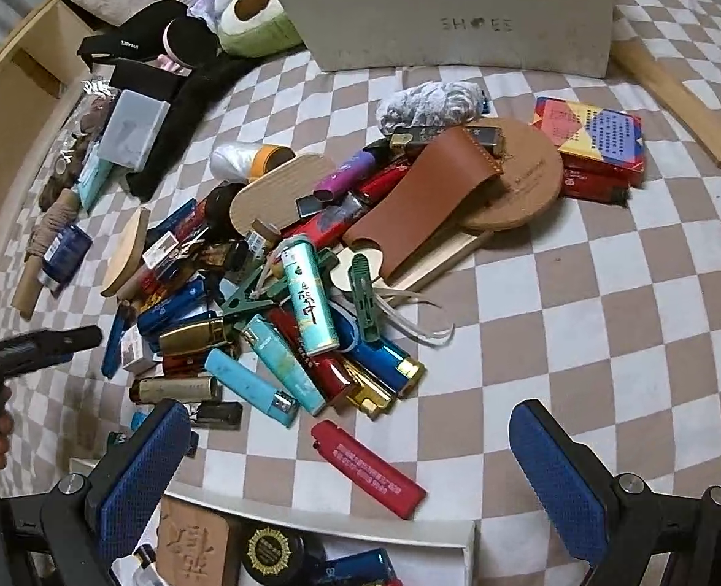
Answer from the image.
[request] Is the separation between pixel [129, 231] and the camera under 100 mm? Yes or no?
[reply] No
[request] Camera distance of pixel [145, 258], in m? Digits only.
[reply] 0.328
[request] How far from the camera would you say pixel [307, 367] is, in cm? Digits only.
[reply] 23.6
